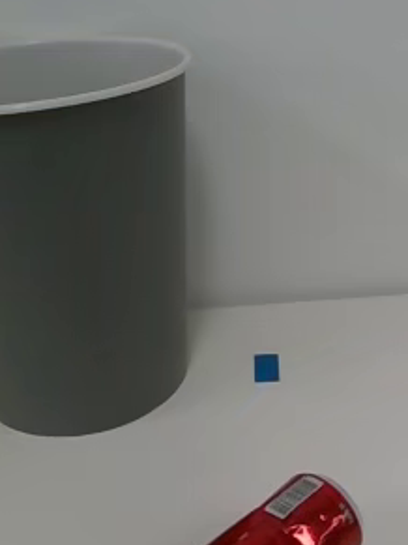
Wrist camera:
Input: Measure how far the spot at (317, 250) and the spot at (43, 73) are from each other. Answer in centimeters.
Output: Approx. 26.0 centimeters.
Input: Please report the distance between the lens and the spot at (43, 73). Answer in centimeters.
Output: Approx. 56.4 centimeters.
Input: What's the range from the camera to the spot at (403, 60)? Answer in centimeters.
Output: Approx. 56.5 centimeters.
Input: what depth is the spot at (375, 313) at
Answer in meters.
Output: Approx. 0.619 meters.
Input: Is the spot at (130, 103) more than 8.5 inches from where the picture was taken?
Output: Yes.
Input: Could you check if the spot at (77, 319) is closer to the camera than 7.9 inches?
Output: No.
